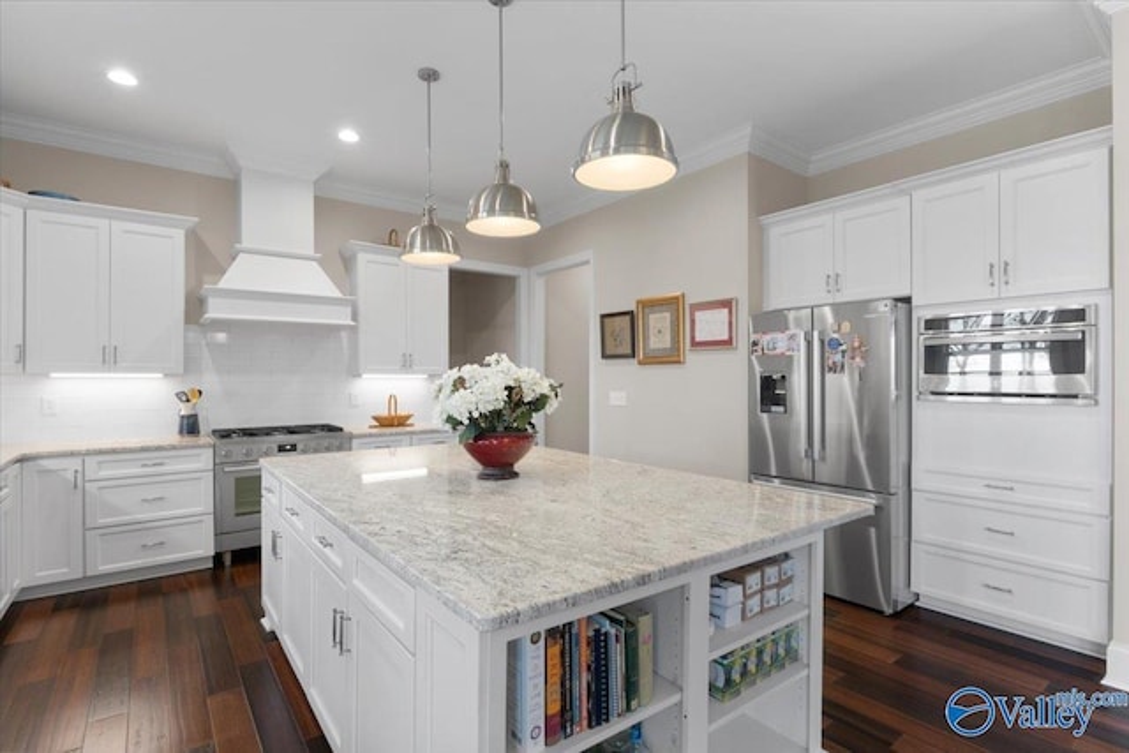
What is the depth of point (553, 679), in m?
1.155
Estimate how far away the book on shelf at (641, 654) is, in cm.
132.4
